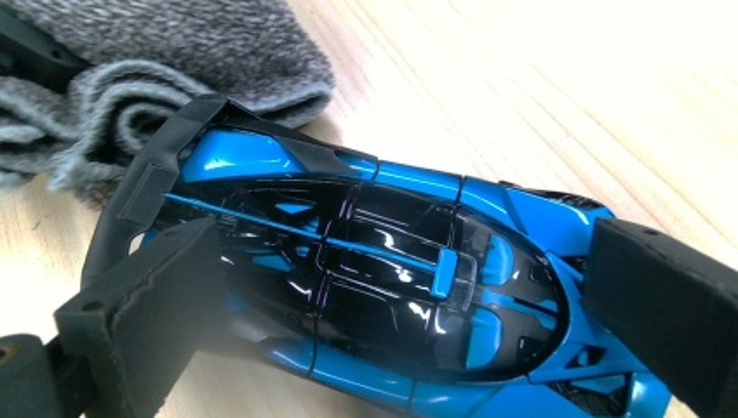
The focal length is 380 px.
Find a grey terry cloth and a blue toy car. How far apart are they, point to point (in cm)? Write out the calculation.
Grey terry cloth: at (173, 49), depth ≈ 11.5 cm
Blue toy car: at (402, 267), depth ≈ 7.9 cm
Difference across the image ≈ 9.0 cm
Depth difference = 11.5 − 7.9 = 3.6 cm
Straight-line distance = √(difference across the image² + depth difference²) = √(9.0² + 3.6²) = 9.7 cm
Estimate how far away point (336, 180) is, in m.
0.09
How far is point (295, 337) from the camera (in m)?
0.08
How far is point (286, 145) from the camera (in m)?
0.10
